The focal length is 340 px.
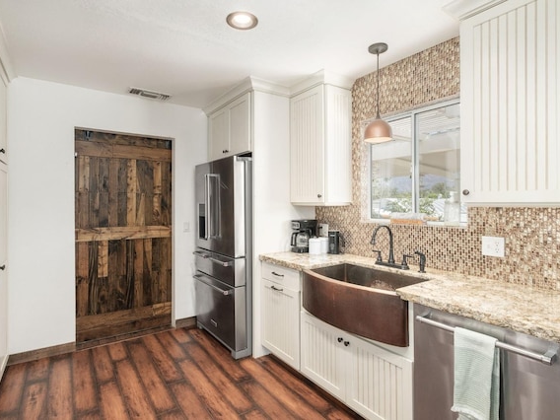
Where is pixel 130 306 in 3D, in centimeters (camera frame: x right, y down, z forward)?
(-158, 102, 358)

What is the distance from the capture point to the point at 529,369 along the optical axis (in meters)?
1.29

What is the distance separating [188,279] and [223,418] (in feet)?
6.08

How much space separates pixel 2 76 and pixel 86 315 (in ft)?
7.27

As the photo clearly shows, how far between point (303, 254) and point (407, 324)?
1.34m

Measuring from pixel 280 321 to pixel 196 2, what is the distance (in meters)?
2.30

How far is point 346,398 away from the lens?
7.00 ft

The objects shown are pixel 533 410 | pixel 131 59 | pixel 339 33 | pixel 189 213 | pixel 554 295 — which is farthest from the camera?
pixel 189 213

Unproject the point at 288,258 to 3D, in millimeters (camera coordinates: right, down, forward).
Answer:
(70, 403, 2769)

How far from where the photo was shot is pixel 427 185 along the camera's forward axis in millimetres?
2517

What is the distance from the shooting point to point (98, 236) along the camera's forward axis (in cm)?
341

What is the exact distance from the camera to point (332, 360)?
2.24 metres

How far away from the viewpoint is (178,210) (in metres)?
3.72

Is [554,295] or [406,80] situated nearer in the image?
[554,295]

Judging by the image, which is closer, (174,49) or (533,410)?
(533,410)

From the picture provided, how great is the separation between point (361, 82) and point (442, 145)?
96cm

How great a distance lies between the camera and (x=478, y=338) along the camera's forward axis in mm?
1406

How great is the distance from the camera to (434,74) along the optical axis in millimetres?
2364

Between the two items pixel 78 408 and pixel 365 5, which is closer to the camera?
pixel 365 5

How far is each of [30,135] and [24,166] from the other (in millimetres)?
275

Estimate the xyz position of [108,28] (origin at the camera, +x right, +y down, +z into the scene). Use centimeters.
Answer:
(-107, -114, 213)

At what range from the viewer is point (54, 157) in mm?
3090

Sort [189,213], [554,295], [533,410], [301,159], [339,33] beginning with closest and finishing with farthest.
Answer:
[533,410], [554,295], [339,33], [301,159], [189,213]
